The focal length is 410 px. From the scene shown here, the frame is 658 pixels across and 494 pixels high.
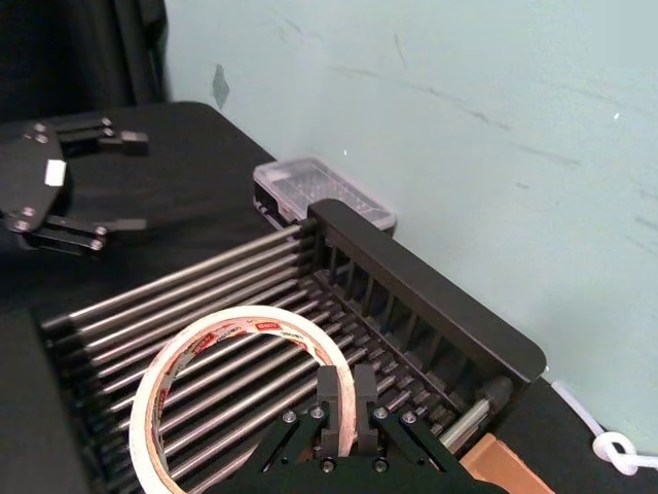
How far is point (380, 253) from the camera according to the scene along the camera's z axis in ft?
1.025

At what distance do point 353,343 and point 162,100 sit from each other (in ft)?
3.100

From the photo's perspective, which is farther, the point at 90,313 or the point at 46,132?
the point at 46,132

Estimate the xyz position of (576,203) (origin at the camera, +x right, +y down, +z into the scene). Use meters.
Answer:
(0.168, -0.034, 0.276)

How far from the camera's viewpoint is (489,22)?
11.34 inches

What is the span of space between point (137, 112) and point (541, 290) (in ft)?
2.277

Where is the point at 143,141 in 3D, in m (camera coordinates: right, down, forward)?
(-0.142, -0.084, 0.303)

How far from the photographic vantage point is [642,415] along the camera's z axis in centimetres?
28.4

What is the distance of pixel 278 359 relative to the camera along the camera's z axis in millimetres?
318

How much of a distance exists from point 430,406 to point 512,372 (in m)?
0.081

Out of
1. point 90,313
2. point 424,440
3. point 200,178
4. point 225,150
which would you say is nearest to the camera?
point 424,440

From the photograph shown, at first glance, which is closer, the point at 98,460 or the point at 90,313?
the point at 98,460

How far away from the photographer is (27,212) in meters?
0.249

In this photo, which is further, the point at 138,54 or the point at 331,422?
the point at 138,54

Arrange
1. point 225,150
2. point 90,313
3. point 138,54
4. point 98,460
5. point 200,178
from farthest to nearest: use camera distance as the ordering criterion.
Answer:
point 138,54, point 225,150, point 200,178, point 90,313, point 98,460

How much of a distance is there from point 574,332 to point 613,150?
0.138 meters

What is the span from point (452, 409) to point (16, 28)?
0.973 metres

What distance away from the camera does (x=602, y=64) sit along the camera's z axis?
23.9cm

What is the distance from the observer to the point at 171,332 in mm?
318

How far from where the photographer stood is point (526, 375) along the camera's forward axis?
0.771 feet

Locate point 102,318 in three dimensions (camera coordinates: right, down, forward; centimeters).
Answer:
(-15.5, 4.4, 27.1)

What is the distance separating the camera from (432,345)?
292 mm

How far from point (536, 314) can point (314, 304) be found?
187 millimetres
